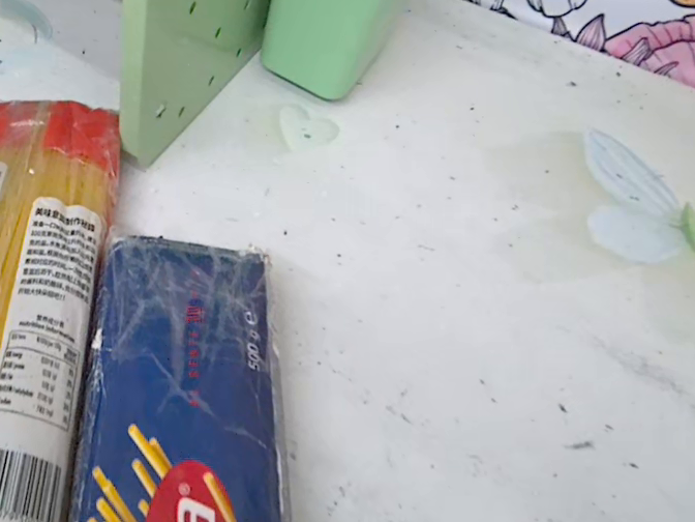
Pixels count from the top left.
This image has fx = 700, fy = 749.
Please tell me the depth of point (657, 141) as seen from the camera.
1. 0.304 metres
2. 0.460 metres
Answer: 2.
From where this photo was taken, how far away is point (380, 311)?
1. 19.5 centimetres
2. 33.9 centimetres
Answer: 2.
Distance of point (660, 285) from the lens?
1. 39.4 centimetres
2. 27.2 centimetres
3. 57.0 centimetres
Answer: 1.
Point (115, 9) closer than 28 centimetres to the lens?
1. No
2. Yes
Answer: 1.
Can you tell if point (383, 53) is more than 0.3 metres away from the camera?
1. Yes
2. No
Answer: 1.
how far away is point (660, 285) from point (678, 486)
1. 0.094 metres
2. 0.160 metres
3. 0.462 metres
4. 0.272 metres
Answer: 1.
